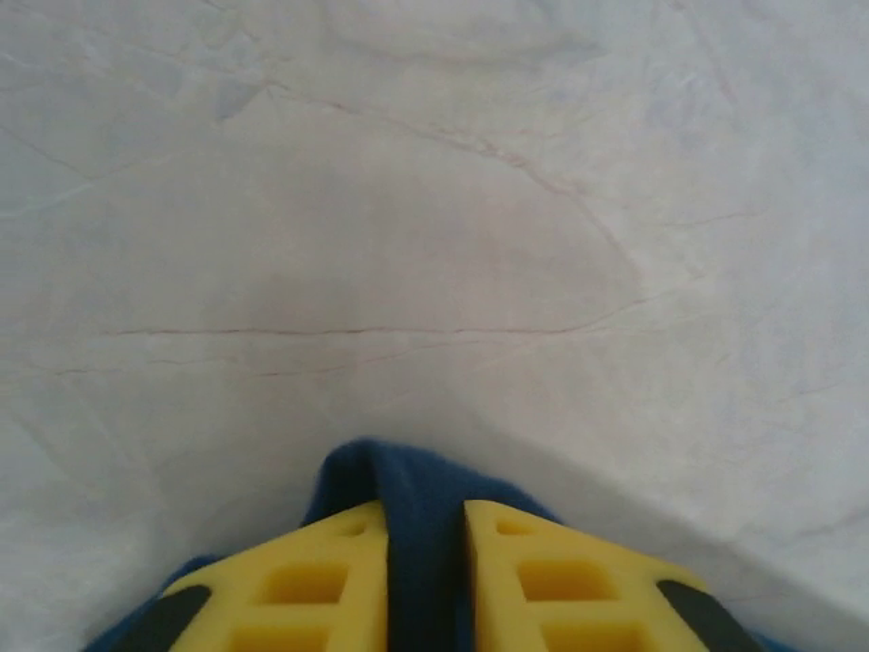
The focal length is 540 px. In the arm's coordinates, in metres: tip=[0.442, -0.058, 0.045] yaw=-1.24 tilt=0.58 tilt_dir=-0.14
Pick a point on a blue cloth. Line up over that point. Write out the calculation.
Blue cloth: pixel (417, 630)
Spot straight below the gripper: (431, 529)
Offset right in the picture ≈ -0.006 m
Offset up in the picture ≈ -0.009 m
Picture right, in the arm's axes = (cos(yaw), sin(yaw)) = (cos(-1.24), sin(-1.24)) = (0.325, -0.946)
Picture up, in the arm's axes = (-sin(yaw), cos(yaw)) = (0.946, 0.325)
Move = offset right · picture right + offset up · picture up = -0.006 · (0.325, -0.946) + (-0.009) · (0.946, 0.325) = (-0.010, 0.003) m
New position = tip + move = (0.442, -0.058) + (-0.010, 0.003) = (0.432, -0.055) m
Length of the move = √((-0.010)² + 0.003²) = 0.010 m
Lined up to begin with (within 0.02 m)? 0.010 < 0.02, so yes
